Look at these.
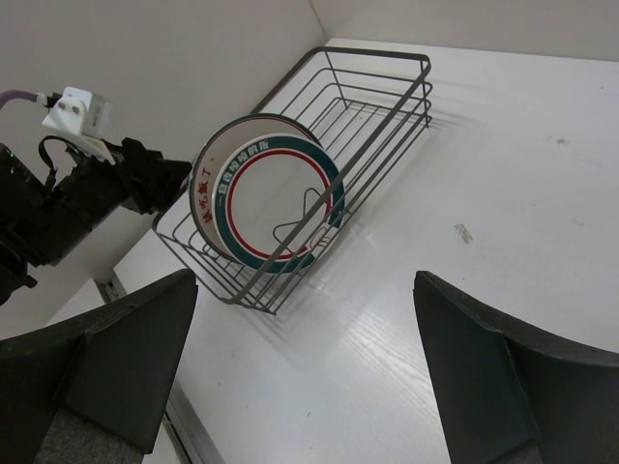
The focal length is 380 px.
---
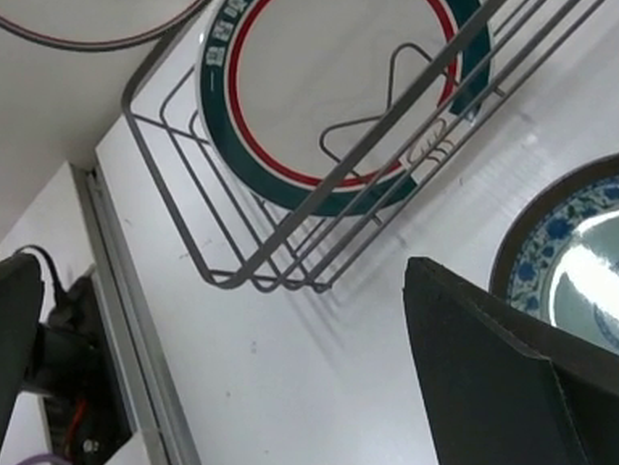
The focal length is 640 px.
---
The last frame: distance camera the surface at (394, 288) About 42.2 centimeters.
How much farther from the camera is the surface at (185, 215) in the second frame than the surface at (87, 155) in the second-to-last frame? 19.6 centimeters.
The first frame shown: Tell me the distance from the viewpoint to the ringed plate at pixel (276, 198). About 49.0 centimeters.
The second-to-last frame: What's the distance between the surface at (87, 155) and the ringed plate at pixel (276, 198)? About 21.5 centimeters.
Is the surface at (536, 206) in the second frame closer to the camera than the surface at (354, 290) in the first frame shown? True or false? True.
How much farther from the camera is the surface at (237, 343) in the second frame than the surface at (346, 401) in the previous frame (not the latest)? 8.1 centimeters.
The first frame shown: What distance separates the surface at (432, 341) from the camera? About 12.5 centimeters.
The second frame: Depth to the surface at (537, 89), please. About 40.5 centimeters.
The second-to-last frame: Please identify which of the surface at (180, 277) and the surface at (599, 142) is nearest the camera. The surface at (180, 277).
